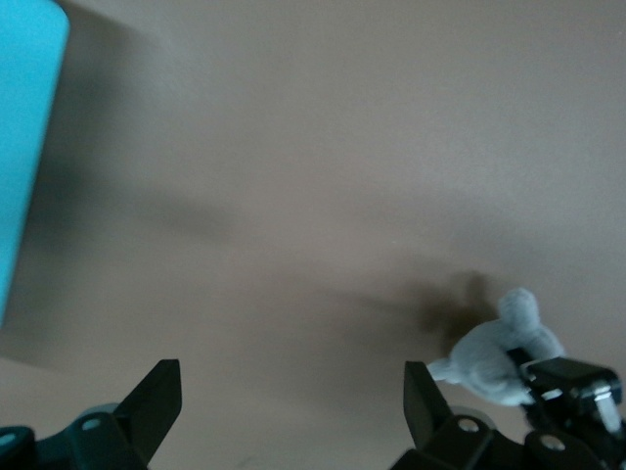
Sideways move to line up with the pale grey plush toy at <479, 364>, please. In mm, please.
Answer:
right 155 millimetres
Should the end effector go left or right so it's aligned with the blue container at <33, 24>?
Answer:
left
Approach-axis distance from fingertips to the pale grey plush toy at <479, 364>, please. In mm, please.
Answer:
164 millimetres
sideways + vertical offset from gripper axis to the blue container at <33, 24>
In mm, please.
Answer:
left 211 millimetres and up 217 millimetres
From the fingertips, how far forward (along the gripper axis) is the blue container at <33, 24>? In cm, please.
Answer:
15 centimetres
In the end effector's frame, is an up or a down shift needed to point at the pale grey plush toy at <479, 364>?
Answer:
down
